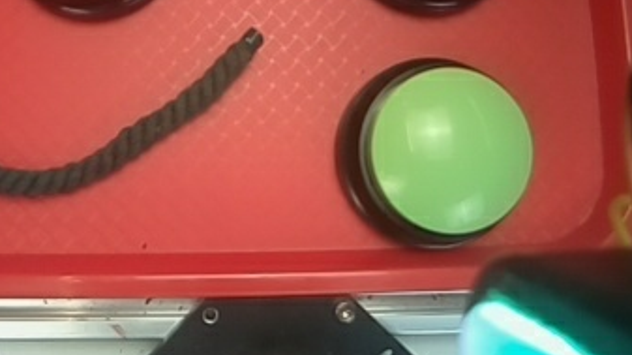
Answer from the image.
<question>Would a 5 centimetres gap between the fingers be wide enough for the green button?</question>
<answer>no</answer>
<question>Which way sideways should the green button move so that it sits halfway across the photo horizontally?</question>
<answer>left</answer>
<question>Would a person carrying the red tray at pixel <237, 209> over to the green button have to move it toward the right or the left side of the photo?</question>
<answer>right</answer>
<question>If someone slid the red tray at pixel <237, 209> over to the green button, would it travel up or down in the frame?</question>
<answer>up</answer>
